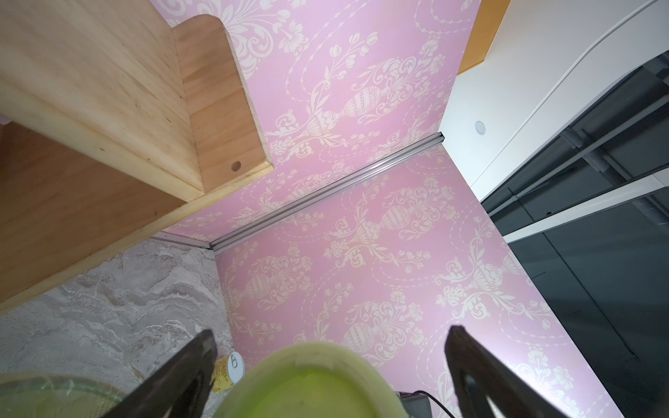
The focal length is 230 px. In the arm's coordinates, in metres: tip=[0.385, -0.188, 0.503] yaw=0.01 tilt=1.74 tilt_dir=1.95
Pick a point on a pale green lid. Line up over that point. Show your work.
Pale green lid: pixel (308, 384)
Going straight down, the gripper lands at: (323, 342)
Offset right in the image ≈ 0.004 m
Offset up in the image ≈ -0.011 m
Image right, in the arm's axes = (cos(yaw), sin(yaw)) = (cos(0.01), sin(0.01)) = (1.000, 0.010)
Image up, in the arm's axes = (-sin(yaw), cos(yaw)) = (-0.010, 1.000)
Move = offset right × image right + offset up × image up = 0.004 × (1.000, 0.010) + (-0.011) × (-0.010, 1.000) = (0.004, -0.011) m
Target = tip + move = (0.385, -0.188) + (0.004, -0.011) = (0.389, -0.199) m
Length of the move = √(0.004² + (-0.011)²) = 0.012 m
Lined up to begin with (within 0.02 m)? 0.012 < 0.02, so yes
